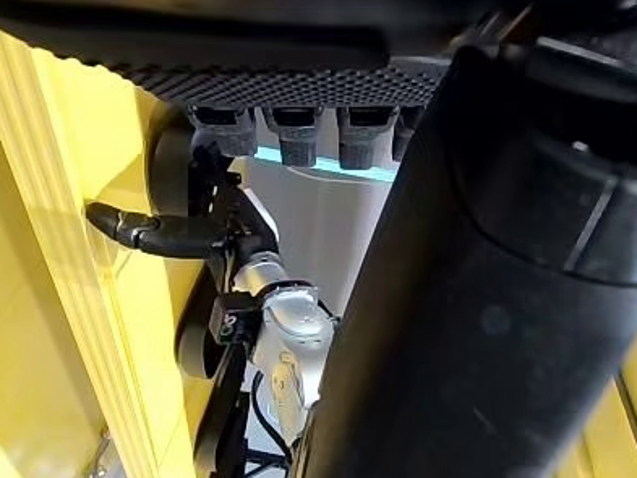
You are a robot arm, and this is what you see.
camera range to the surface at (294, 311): 0.35 metres
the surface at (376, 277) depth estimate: 0.07 metres
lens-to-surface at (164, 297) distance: 0.55 metres
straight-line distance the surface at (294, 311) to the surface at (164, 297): 0.25 metres
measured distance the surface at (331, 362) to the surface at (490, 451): 0.03 metres
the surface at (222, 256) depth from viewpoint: 0.40 metres
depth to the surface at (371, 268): 0.08 metres
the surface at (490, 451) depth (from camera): 0.07 metres
